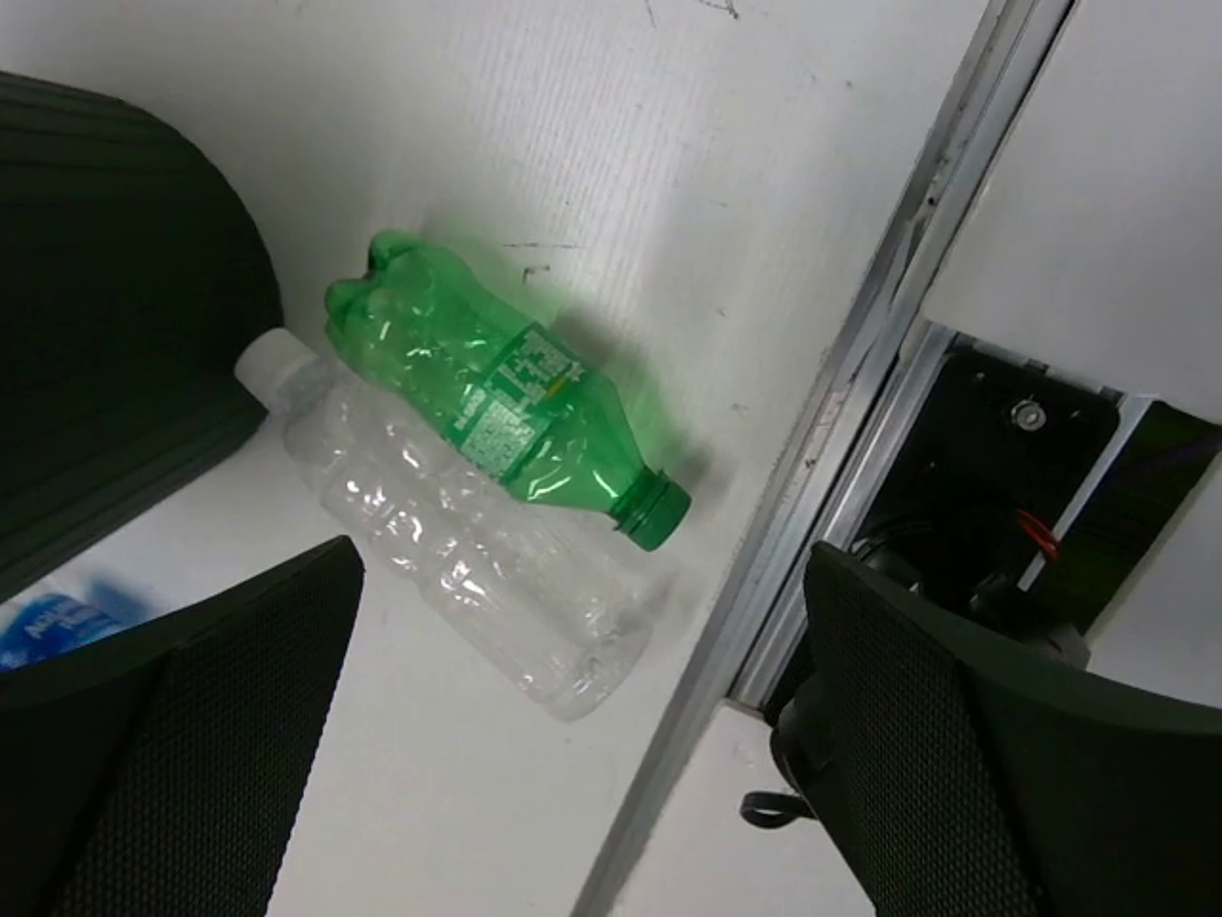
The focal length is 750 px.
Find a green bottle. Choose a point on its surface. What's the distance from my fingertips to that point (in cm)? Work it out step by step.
Where the fingertips would meet: pixel (579, 553), depth ~ 14.9 cm
Green bottle: pixel (501, 405), depth ~ 27.3 cm
Ahead = object depth - fingertip depth = 27.3 - 14.9 = 12.4 cm
Right of the fingertips ~ -3.4 cm
Down from the fingertips ~ -4.0 cm
Straight-line distance = sqrt(ahead**2 + right**2 + down**2) = sqrt(12.4**2 + (-3.4)**2 + (-4.0)**2) = 13.5 cm
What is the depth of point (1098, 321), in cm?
27.3
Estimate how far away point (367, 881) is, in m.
0.482
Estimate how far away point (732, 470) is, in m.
0.327
